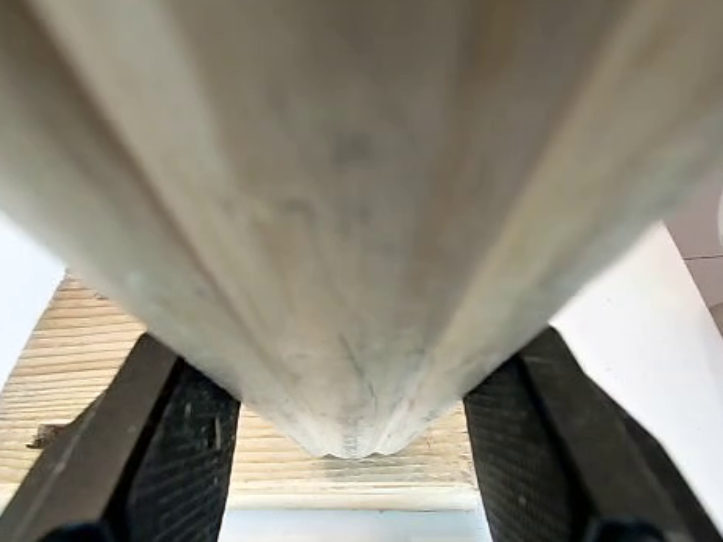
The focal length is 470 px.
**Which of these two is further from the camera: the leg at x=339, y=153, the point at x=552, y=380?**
The point at x=552, y=380.

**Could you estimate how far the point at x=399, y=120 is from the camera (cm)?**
4.3 cm.

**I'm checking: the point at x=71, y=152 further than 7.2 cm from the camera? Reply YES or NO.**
NO.

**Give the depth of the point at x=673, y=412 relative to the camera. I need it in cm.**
21.7 cm.

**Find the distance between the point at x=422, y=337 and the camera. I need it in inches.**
2.5 in.

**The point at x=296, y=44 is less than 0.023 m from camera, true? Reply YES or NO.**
NO.

